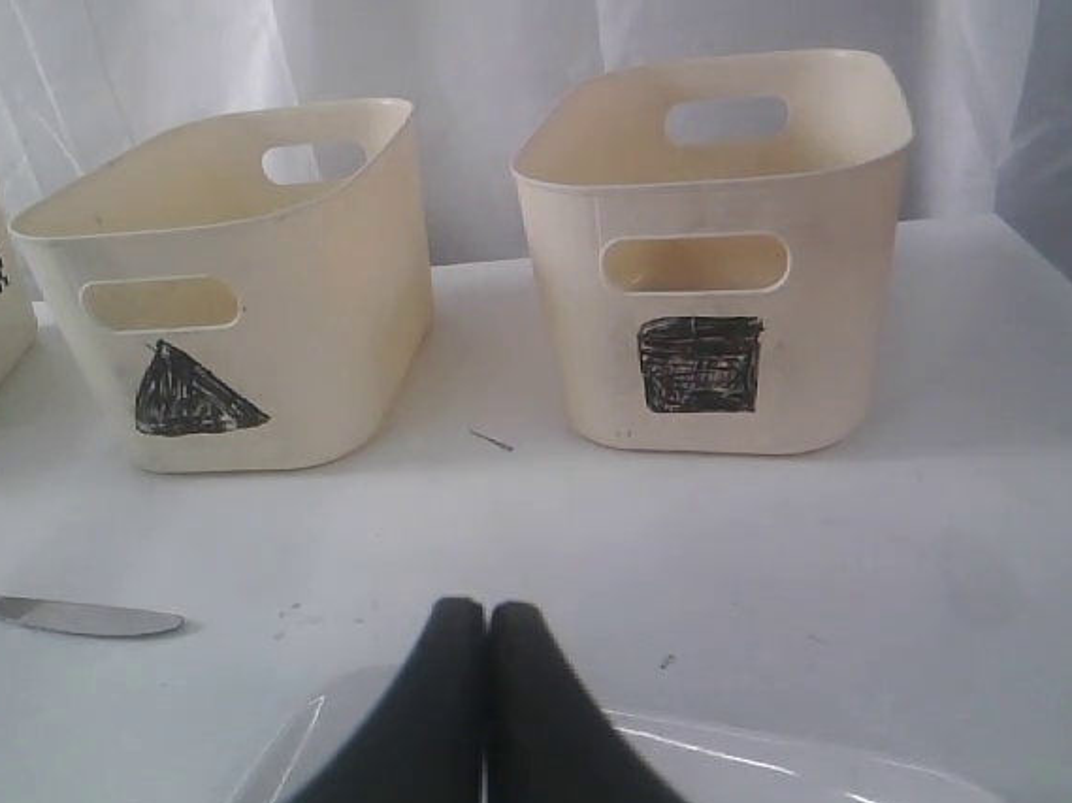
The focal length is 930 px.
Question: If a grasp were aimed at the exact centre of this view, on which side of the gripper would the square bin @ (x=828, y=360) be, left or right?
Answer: right

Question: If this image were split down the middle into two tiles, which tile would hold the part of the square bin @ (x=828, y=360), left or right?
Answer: right

